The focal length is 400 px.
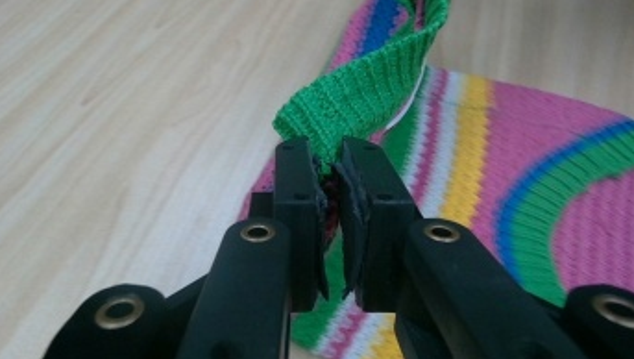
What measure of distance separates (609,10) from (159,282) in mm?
308

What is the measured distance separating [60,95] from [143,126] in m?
0.066

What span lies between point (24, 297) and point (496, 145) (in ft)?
0.757

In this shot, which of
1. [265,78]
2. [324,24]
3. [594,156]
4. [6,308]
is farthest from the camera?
[324,24]

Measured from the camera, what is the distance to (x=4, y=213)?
194 mm

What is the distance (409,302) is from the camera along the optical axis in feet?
0.248

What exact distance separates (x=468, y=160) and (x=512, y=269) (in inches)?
2.17

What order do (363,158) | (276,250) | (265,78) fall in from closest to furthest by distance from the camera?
(276,250)
(363,158)
(265,78)

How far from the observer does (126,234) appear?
186mm

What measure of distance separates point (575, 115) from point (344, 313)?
15.8 centimetres

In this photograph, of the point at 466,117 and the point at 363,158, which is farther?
the point at 466,117

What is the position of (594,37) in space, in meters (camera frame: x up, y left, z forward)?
(0.085, -0.166, 0.247)

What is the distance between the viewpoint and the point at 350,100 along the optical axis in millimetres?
104

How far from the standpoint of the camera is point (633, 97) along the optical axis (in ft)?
0.722

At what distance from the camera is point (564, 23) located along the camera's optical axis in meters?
0.256

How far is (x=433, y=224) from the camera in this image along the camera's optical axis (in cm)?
7.4

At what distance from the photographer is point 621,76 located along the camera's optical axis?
0.229 m

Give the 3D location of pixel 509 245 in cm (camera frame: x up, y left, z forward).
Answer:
(-2.8, -8.2, 17.5)

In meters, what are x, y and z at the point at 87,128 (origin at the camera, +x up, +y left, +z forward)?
(0.029, 0.132, 0.223)

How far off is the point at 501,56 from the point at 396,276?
0.208 meters

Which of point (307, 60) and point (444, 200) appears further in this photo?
point (307, 60)

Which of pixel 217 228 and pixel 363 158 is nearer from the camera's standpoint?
pixel 363 158

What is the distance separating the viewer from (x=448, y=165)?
0.643 ft
